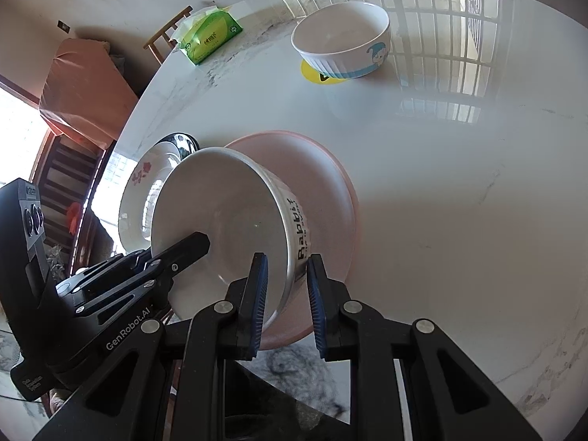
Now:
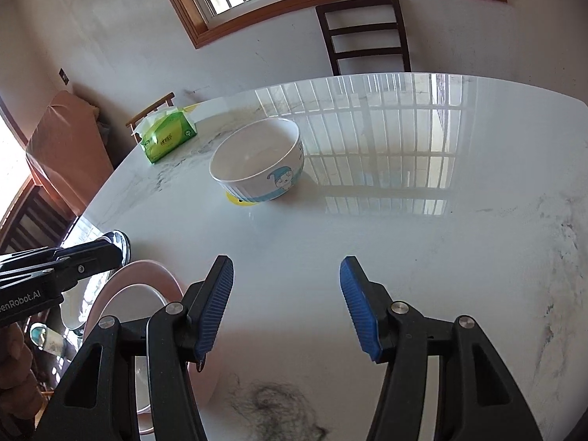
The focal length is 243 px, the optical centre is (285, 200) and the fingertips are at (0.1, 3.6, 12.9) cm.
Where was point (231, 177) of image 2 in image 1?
[325, 50]
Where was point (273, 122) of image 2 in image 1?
[353, 4]
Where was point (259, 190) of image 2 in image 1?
[356, 64]
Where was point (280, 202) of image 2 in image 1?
[366, 80]
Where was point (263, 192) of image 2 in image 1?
[359, 66]
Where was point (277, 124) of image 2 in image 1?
[358, 5]
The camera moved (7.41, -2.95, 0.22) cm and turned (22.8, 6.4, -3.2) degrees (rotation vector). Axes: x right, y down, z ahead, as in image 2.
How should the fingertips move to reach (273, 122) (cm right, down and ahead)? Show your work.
Same point in image 1: (353, 4)
Lens distortion: too large to triangulate
Depth ≈ 28.8 cm
Right of the camera ≈ -1.5 cm
Down from the camera ≈ -9.5 cm
From the fingertips = (right, down, depth) − fingertips = (-1.5, -9.5, 28.8) − (0.1, 3.6, 12.9) = (-1.6, -13.1, 15.9) cm
Between the fingers? no
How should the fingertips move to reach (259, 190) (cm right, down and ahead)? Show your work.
Same point in image 1: (356, 64)
Lens distortion: too large to triangulate
Depth ≈ 24.0 cm
Right of the camera = (x − centre x) × depth ÷ focal length = (259 − 285) × 24.0 ÷ 243 = -2.6 cm
Down from the camera = (y − centre y) × depth ÷ focal length = (190 − 200) × 24.0 ÷ 243 = -1.0 cm
From the fingertips = (right, down, depth) − fingertips = (-2.6, -1.0, 24.0) − (0.1, 3.6, 12.9) = (-2.7, -4.6, 11.1) cm
Between the fingers? no
